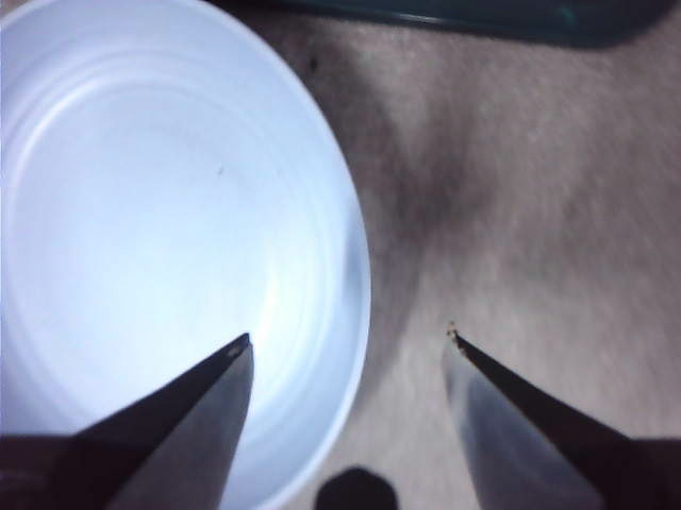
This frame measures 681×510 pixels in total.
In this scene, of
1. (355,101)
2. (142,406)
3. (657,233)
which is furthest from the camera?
(355,101)

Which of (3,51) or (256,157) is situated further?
(3,51)

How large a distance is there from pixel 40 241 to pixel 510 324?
19.7 cm

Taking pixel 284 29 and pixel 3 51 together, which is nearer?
pixel 284 29

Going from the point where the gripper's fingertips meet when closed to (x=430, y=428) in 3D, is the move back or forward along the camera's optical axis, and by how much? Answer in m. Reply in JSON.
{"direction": "forward", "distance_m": 0.049}

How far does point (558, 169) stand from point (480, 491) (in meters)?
0.098

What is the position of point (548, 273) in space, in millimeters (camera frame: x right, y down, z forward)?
(65, 7, 156)

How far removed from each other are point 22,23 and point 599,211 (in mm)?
236

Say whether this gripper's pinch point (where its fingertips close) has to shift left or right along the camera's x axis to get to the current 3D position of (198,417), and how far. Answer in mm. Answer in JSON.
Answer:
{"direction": "left", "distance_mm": 30}

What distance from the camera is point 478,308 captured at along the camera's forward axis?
0.163 meters

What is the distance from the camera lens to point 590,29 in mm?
141

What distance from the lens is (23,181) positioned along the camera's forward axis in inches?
8.24

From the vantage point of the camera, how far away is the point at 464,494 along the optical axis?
171 mm

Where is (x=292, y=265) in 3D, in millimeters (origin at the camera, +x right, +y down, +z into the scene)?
(-21, 4, 180)

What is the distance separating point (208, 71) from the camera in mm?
181

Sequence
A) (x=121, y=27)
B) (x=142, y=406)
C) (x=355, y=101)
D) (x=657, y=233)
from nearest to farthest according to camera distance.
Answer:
1. (x=142, y=406)
2. (x=657, y=233)
3. (x=355, y=101)
4. (x=121, y=27)

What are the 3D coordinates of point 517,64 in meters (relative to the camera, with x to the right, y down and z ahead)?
(0.053, -0.060, 0.152)

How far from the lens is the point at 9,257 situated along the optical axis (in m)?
0.216

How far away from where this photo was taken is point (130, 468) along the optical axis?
7.0cm

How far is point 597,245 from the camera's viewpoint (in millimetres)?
151

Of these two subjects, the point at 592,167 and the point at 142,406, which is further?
the point at 592,167

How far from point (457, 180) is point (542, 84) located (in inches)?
1.52

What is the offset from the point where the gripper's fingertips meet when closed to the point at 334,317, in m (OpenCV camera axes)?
(-0.006, -0.006, 0.054)

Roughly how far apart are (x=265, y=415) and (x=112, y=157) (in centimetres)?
12.1

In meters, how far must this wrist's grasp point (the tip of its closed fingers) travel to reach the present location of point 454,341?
0.027

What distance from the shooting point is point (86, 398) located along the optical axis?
0.213 metres
